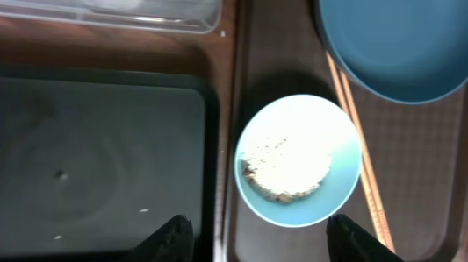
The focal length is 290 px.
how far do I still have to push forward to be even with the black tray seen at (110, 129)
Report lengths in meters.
0.16 meters
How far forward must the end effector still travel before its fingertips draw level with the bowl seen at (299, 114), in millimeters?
182 millimeters
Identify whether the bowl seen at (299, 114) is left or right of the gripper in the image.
right
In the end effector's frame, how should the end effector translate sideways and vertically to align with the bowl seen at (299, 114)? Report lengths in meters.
right by 0.04 meters, then down by 0.04 meters
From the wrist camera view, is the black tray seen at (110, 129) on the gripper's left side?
yes
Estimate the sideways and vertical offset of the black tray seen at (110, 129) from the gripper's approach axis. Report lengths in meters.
left by 0.13 meters, then down by 0.04 meters
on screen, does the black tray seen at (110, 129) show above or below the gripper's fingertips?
above
